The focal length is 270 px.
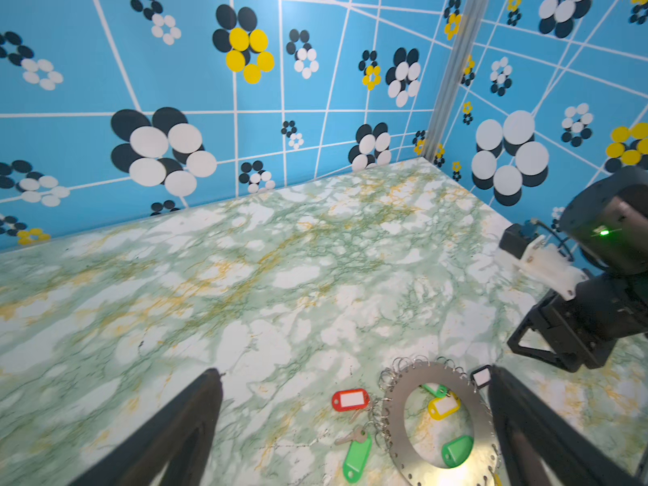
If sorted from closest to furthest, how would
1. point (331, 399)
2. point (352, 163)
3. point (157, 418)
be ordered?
point (157, 418)
point (331, 399)
point (352, 163)

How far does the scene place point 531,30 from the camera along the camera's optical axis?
53.7cm

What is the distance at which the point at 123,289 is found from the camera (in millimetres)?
460

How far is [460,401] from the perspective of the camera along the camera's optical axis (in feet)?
1.201

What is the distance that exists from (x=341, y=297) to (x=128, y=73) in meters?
0.475

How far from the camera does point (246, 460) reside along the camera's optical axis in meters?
0.323

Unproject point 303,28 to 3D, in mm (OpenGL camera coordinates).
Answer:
(-39, 383, -501)

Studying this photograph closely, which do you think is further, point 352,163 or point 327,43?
point 352,163

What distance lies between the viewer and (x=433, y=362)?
39.2 centimetres

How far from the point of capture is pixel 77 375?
14.86 inches

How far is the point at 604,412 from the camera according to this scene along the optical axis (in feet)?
1.183

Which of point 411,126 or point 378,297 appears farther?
point 411,126

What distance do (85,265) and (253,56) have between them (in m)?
0.435

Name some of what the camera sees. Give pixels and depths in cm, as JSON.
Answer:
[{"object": "black tag", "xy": [481, 376], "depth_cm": 38.7}]

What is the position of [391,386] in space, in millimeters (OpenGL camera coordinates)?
(95, -184, -375)

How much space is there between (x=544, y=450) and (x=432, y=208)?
64.8cm

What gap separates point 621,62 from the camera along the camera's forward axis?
1.413ft

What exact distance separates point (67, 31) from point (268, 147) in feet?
1.082
